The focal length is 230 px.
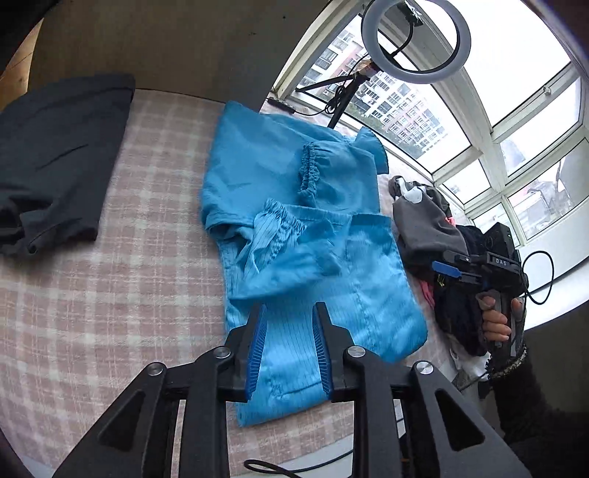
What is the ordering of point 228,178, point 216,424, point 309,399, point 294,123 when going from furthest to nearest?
point 294,123
point 228,178
point 309,399
point 216,424

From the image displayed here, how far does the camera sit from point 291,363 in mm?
216

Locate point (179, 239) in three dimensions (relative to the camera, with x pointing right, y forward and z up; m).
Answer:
(-0.119, 0.222, 0.008)

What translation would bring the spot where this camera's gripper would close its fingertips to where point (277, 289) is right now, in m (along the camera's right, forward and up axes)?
(-0.013, 0.083, -0.006)

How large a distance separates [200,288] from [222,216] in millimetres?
76

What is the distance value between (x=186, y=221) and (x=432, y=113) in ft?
2.833

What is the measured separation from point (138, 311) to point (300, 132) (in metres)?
0.388

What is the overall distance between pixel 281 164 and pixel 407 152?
0.755m

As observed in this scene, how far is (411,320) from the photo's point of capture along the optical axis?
0.287m

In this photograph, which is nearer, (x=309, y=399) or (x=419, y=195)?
(x=309, y=399)

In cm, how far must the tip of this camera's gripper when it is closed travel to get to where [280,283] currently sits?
8.6

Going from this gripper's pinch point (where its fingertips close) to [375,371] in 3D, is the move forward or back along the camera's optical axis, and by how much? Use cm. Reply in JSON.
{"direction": "back", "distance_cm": 6.8}

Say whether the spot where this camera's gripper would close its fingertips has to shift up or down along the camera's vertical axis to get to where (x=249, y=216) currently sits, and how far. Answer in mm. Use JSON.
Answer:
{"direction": "up", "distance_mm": 69}

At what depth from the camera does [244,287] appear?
8.35 inches

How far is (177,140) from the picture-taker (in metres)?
0.268

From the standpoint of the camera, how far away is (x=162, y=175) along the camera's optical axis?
9.35 inches

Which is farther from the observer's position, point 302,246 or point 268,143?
point 268,143

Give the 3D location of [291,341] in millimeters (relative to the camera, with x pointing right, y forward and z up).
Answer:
(0, 231, -102)

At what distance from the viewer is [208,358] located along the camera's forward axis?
7.1 cm

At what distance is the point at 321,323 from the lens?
98 mm

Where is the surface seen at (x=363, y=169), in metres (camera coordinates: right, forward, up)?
(0.132, 0.388, 0.143)

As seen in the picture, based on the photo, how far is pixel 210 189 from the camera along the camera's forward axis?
0.778 ft

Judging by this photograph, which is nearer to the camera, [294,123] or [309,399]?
[309,399]

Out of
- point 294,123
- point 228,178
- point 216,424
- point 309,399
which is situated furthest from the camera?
point 294,123

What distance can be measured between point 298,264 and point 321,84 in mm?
480

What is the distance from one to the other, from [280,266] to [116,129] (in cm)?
27.4

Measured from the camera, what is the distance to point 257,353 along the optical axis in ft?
0.294
